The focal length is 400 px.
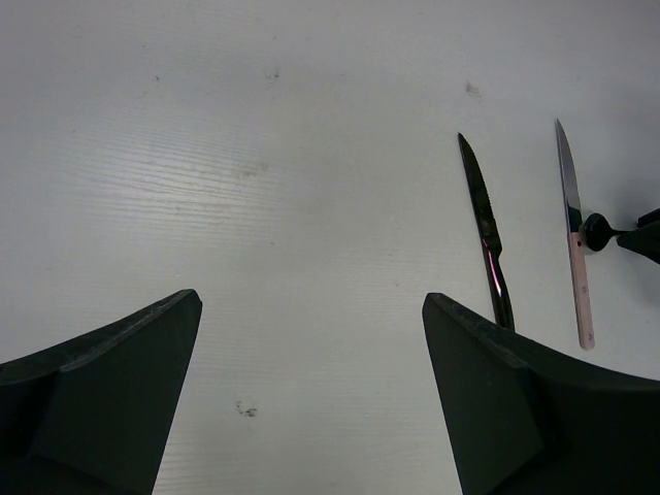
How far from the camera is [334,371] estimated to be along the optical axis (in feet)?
1.060

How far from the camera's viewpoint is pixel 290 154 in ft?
1.099

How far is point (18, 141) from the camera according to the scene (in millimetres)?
282

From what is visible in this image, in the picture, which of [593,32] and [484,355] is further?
[593,32]

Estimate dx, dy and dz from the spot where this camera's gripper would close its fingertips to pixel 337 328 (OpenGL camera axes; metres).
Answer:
(0.015, -0.044, -0.178)

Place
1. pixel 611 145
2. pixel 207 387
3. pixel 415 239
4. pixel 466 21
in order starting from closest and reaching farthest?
pixel 207 387, pixel 415 239, pixel 466 21, pixel 611 145

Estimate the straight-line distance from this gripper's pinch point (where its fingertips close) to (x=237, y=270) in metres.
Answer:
0.174

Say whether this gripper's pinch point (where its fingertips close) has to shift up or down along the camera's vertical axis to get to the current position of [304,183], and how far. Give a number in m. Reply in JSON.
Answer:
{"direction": "up", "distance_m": 0.076}

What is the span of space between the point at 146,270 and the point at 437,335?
0.767 ft

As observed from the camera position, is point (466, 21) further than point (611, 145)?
No

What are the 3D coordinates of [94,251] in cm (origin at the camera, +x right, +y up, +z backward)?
(-16.6, 0.2, -28.7)

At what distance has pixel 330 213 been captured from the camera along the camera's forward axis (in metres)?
0.338

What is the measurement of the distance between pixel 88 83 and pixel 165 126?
6.3 cm

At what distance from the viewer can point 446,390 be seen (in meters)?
0.124

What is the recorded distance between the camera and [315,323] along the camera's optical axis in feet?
1.061

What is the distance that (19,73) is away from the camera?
0.288m

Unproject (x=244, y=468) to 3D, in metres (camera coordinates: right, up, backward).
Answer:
(-0.060, -0.159, -0.296)

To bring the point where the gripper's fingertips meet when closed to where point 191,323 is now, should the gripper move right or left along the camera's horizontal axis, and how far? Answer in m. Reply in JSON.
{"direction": "left", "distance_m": 0.043}

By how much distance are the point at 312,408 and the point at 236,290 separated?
11.0cm

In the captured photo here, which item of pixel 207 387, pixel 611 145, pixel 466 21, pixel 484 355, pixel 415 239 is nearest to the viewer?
pixel 484 355

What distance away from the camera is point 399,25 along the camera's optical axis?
0.379m

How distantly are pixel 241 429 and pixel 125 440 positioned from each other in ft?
0.723

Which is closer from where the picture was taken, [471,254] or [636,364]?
[471,254]

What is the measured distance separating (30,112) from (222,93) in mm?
137

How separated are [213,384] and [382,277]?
0.518 ft

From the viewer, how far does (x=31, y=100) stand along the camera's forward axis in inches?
11.32

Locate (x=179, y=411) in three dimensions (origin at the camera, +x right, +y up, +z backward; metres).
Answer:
(-0.106, -0.114, -0.289)
